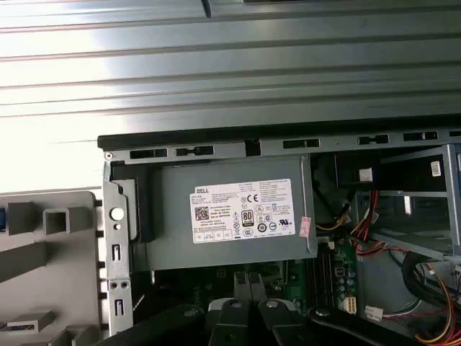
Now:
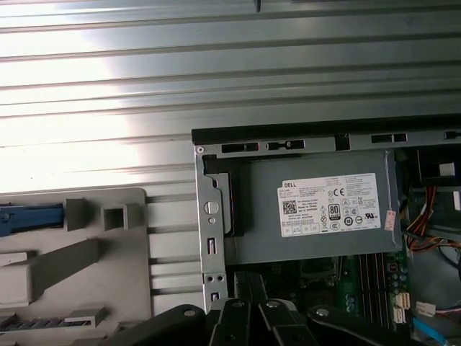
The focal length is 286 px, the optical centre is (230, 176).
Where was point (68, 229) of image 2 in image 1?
[11, 233]
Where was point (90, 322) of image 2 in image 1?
[33, 326]
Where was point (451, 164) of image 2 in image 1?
[369, 170]
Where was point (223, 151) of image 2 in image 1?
[132, 157]
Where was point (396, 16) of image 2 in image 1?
[349, 19]
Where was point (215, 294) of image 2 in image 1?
[119, 301]
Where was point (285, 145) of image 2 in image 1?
[194, 151]
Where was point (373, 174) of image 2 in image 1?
[288, 180]
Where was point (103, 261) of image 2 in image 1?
[51, 264]
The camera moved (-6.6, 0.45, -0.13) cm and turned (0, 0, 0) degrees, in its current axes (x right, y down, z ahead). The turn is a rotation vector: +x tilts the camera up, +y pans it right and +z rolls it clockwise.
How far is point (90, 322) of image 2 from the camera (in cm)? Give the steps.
Same point in image 1: (33, 326)
Lens distortion: small
Corrected for the turn = (33, 326) rotated by (0, 0, 0) degrees = (33, 326)
Shift in x = 33 - 90 = -57 px
Pixels from centre = 33 - 230 = -197 px
Depth = (focal length * move right - pixels from centre * move ahead) / shift = (286 * (-6.6) - (-197) * (-0.13)) / (-57) = (-1887.6 - 25.61) / (-57) = -1913.21 / (-57) = 33.6 cm
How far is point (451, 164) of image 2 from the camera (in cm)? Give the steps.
Same point in image 1: (369, 170)
Lens distortion: small
Corrected for the turn = (369, 170) rotated by (0, 0, 0) degrees = (369, 170)
Shift in x = 369 - 451 = -82 px
Pixels from centre = 369 - 230 = 139 px
Depth = (focal length * move right - pixels from centre * move ahead) / shift = (286 * (-6.6) - 139 * (-0.13)) / (-82) = (-1887.6 - (-18.07)) / (-82) = -1869.53 / (-82) = 22.8 cm
